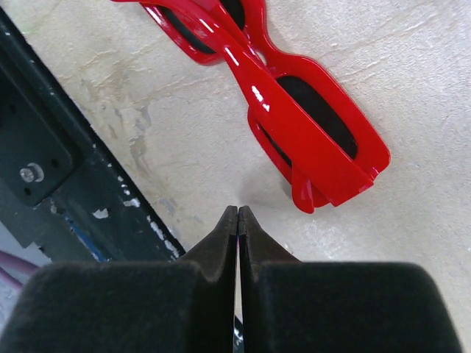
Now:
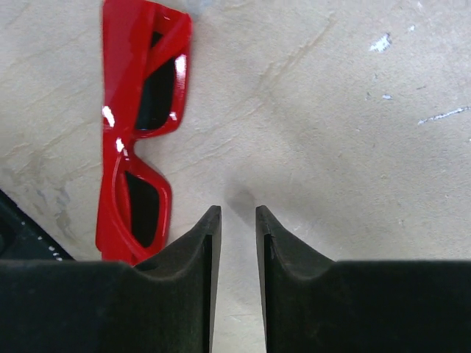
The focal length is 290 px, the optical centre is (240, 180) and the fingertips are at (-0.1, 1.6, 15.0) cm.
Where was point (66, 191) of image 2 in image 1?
[148, 113]
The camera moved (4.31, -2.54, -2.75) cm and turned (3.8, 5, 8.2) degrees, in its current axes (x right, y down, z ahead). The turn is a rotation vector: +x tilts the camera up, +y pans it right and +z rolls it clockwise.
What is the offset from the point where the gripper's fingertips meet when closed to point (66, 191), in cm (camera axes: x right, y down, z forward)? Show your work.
Match in image 1: (148, 113)
Lens distortion: small
With the camera's turn undone = (148, 113) rotated by (-3.8, -5, -8.2) degrees = (113, 147)
Disparity in x = 113 − 66 = 47 px
Pixels from centre = 113 − 240 = -127 px
Depth = (focal length × move right − pixels from centre × move ahead) ÷ disparity = (290 × 4.31 − (-127) × (-2.75)) ÷ 47 = (1249.9 − 349.25) ÷ 47 = 900.65 ÷ 47 = 19.2 cm
Right of the camera ≈ -11.7 cm
Down from the camera ≈ 0.7 cm
From the fingertips = (right, down, depth) − fingertips = (-11.7, 0.7, 19.2) − (-0.1, 1.6, 15.0) = (-11.6, -0.9, 4.2) cm
Between the fingers? no
